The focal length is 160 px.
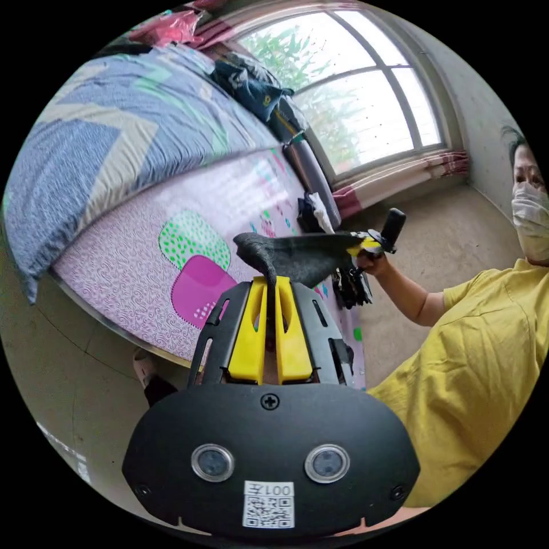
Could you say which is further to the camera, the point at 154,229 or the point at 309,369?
the point at 154,229

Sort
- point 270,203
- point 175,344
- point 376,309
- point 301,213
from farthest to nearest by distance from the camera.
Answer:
point 376,309 > point 301,213 > point 270,203 > point 175,344

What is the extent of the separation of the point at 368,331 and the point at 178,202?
1665 mm

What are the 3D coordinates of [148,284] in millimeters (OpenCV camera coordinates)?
(-202, 7, 207)

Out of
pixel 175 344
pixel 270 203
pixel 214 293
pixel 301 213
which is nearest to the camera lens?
pixel 175 344

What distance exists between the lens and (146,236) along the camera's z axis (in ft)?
0.714

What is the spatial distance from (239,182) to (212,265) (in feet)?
1.252

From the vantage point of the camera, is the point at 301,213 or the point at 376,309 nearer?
the point at 301,213

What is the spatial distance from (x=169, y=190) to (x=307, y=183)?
158.2 cm

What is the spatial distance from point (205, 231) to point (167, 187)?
136 millimetres

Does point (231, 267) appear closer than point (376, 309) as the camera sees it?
Yes

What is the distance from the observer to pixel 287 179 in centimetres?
110.9

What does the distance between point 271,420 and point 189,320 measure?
26.5 cm

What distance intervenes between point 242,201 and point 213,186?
128 mm

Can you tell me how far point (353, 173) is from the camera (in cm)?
184.5

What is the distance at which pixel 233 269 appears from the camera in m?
0.393

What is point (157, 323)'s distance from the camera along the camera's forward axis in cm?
20.5

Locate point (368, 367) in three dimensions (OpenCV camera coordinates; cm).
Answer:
(82.6, 78.2, 118.5)

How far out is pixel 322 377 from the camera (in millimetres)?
61

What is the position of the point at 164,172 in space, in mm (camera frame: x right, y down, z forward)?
(-212, -202, 220)

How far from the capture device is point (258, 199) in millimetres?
615

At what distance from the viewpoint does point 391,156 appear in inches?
56.54

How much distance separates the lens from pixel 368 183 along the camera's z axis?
1590mm
